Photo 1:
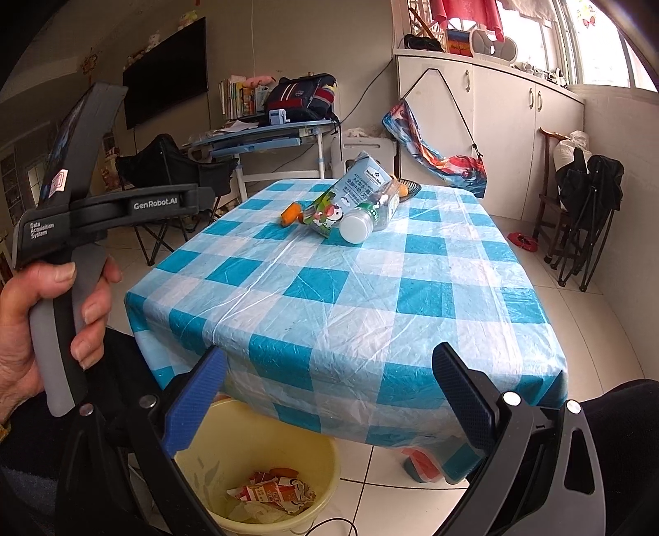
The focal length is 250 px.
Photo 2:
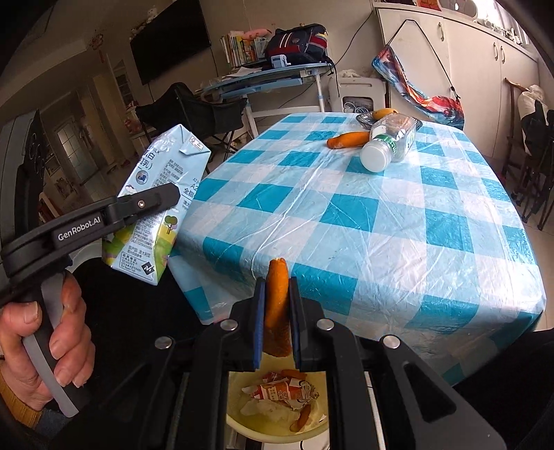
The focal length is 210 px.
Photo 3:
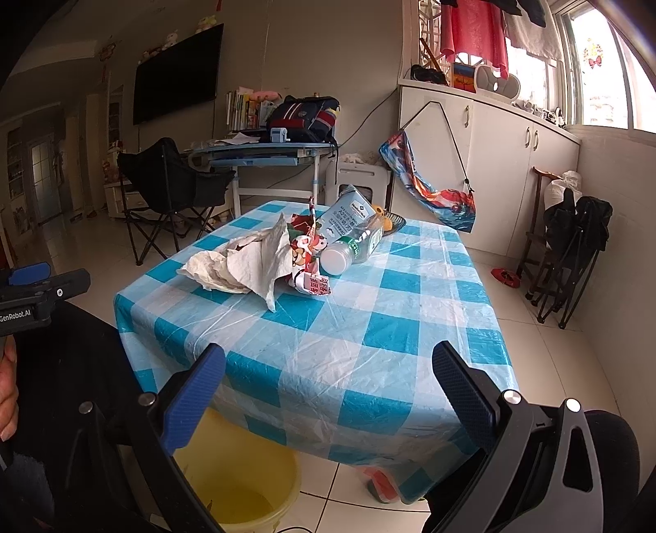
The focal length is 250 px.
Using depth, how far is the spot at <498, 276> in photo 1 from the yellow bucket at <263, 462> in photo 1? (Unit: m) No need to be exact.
0.50

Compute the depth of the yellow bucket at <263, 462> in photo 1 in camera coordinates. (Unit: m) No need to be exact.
0.38

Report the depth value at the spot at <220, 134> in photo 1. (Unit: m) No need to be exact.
1.15

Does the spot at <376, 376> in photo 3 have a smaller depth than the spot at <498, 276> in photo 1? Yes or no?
Yes

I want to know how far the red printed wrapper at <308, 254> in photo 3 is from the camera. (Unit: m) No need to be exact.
0.28

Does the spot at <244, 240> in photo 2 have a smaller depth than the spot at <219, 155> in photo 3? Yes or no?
Yes

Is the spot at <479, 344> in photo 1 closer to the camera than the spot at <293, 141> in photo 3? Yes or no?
Yes

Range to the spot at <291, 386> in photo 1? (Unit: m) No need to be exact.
0.21

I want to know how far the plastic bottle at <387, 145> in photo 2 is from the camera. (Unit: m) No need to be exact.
0.23

